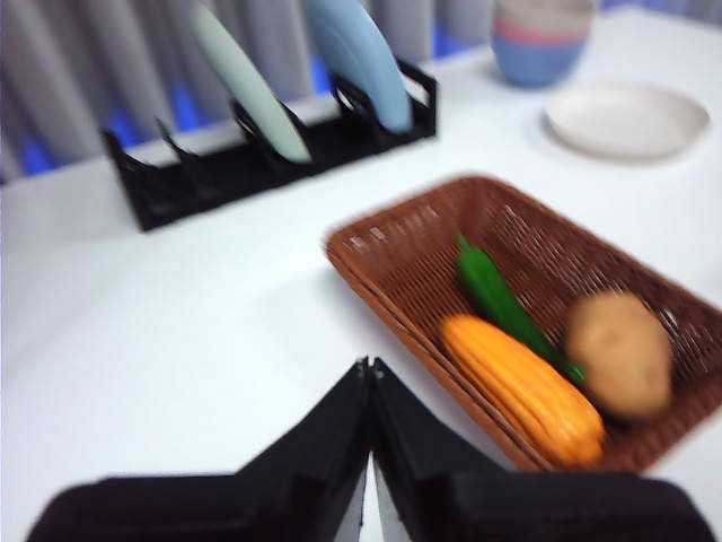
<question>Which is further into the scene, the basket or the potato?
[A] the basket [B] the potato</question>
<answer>A</answer>
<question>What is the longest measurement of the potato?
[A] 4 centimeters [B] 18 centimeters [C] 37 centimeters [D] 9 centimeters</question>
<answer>D</answer>
